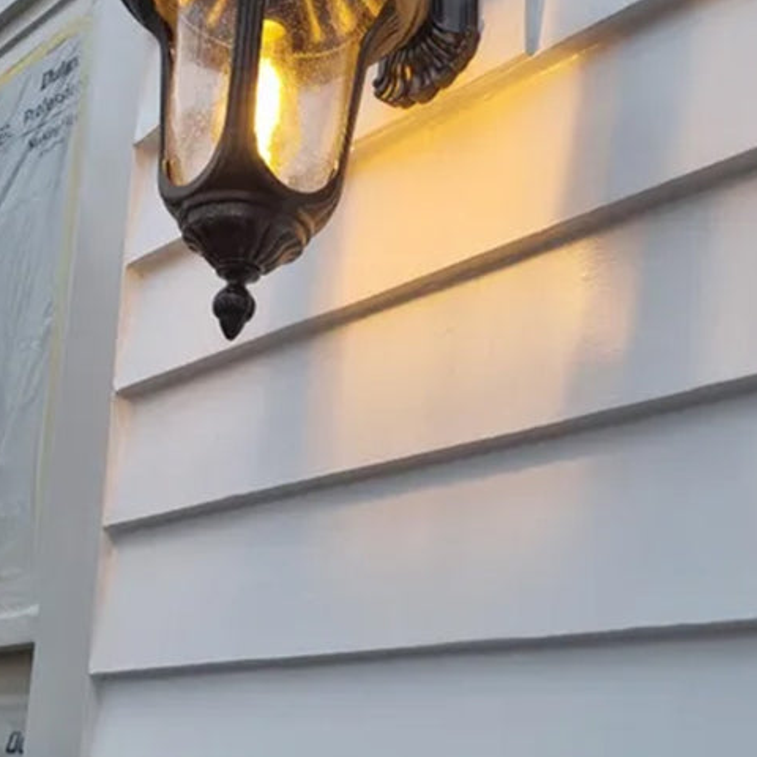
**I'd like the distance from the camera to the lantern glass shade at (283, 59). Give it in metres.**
1.693

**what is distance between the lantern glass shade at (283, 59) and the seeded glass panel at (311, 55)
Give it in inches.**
1.0

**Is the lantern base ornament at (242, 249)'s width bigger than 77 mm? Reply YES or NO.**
YES.

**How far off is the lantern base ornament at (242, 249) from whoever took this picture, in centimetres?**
166.4

